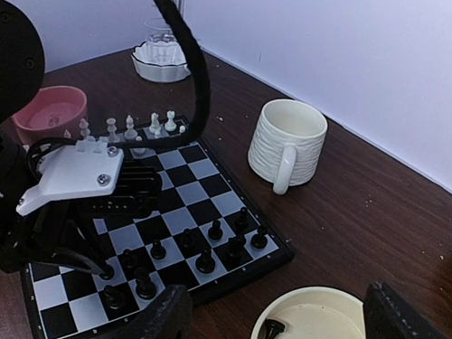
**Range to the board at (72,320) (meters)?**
0.197 m

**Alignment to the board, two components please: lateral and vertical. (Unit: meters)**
left: 0.179 m, down: 0.140 m

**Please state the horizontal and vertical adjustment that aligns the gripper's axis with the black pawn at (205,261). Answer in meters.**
left: 0.067 m, down: 0.133 m

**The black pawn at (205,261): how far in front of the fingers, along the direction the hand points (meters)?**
0.141 m

